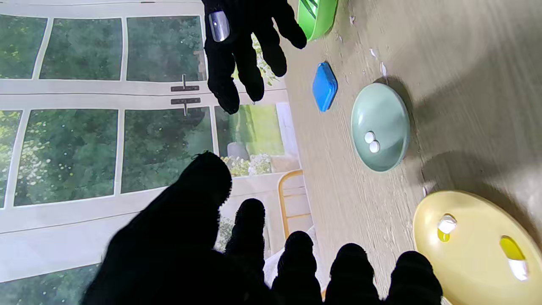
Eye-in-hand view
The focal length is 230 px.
Using depth, how far is the yellow dish at (478, 245) from the spot at pixel (24, 35) (cm)? Format: JSON
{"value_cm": 103.4}

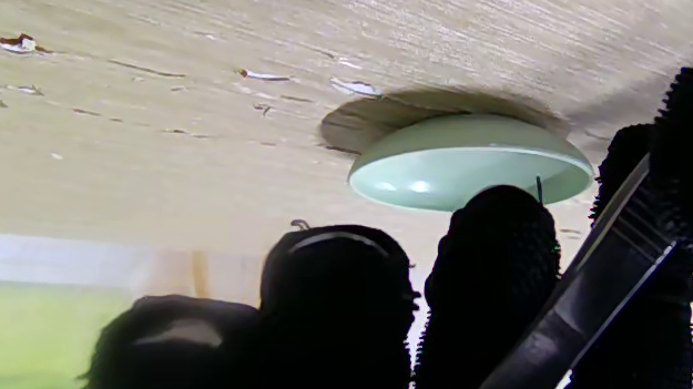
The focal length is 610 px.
Using depth, how far is the tweezers at (562, 321) from the spot at pixel (68, 61) (cm)? Format: JSON
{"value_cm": 17.8}

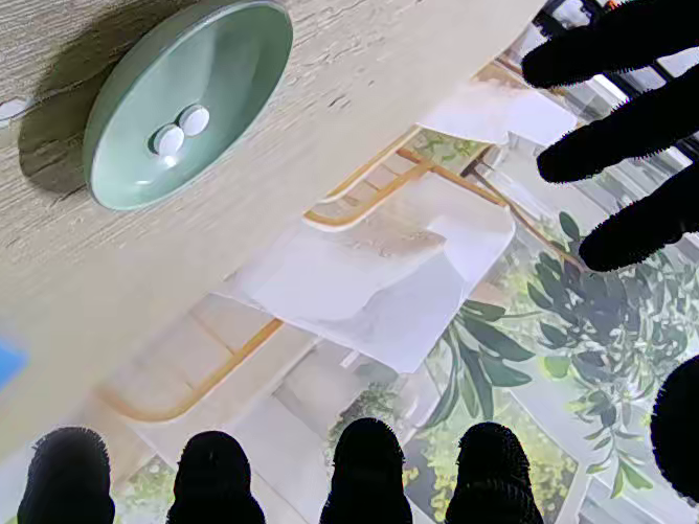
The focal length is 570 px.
Using depth, how far is the spot at pixel (520, 188) from the pills at (173, 135) (cm)? Format: JSON
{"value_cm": 61.1}

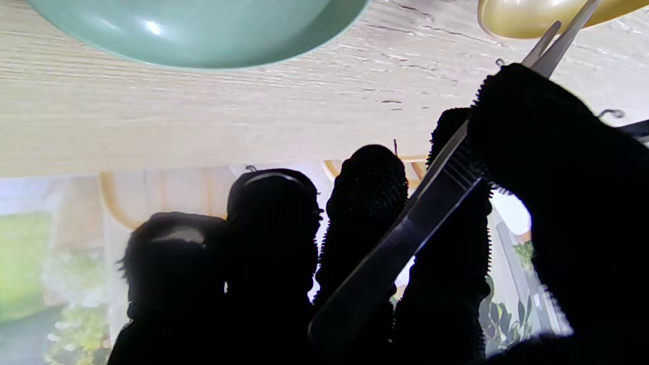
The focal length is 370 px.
Using depth, how far is the metal tweezers at (441, 185) from the spot at pixel (646, 19) (cm)? Format: JSON
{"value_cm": 23.0}

